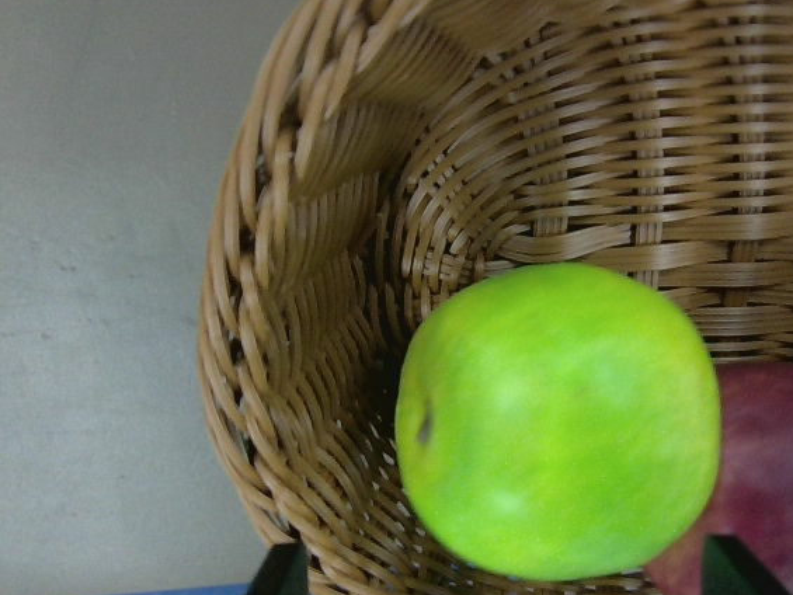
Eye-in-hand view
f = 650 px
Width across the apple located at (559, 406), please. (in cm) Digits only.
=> 7.8
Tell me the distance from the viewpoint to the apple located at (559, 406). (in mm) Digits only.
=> 142
